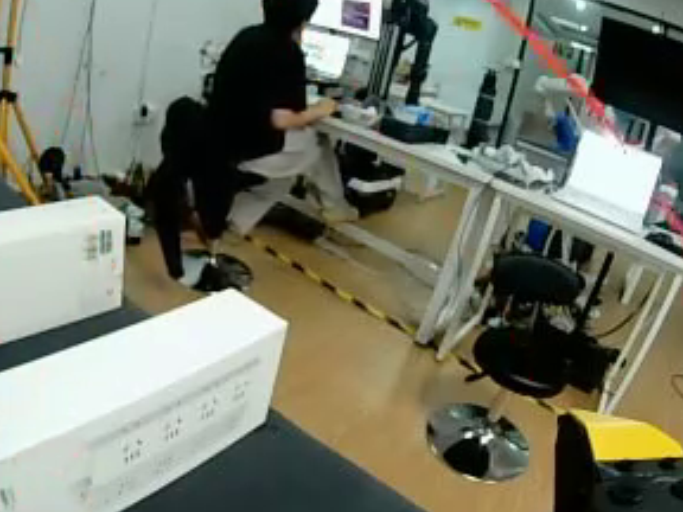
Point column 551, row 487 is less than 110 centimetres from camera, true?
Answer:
No.
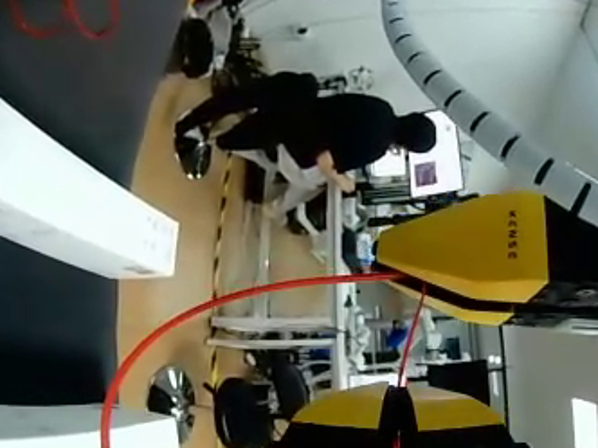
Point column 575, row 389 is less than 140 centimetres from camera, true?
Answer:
No.
